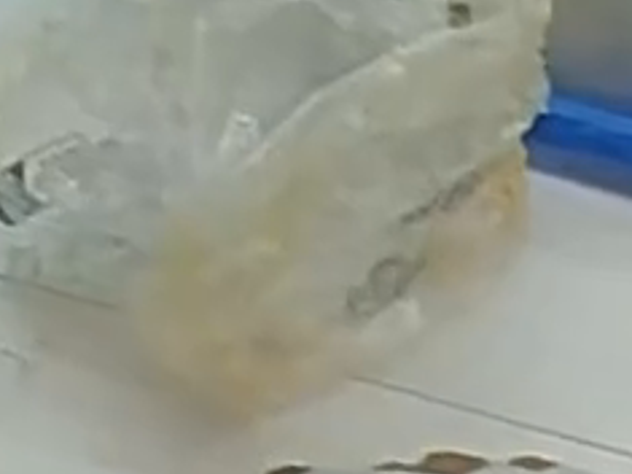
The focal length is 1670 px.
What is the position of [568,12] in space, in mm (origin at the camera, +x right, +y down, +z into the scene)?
(111, -98, 733)

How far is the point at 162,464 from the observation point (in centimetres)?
56.4

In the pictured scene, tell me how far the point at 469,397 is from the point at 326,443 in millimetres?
57

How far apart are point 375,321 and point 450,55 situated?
0.380 feet

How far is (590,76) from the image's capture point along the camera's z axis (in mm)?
740

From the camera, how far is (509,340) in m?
0.62

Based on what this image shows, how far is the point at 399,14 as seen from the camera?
63.2 centimetres

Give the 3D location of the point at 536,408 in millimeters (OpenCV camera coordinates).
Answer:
(78, 60, 594)

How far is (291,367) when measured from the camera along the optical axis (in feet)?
1.96

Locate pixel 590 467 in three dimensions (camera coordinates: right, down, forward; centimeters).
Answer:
(9.3, 7.8, 56.8)

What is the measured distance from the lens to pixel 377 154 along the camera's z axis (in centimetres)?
58.3

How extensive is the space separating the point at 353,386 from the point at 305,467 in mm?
42

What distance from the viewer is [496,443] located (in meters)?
0.57

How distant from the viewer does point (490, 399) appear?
23.41 inches

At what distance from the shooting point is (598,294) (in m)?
0.64
